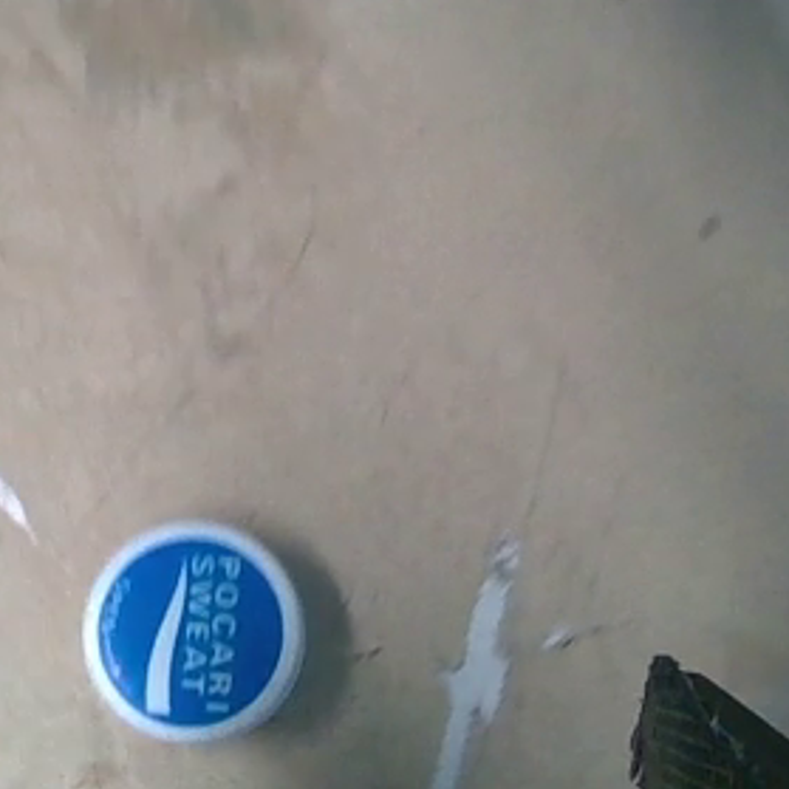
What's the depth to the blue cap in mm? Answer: 147 mm.
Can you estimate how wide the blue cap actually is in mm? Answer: 29 mm.
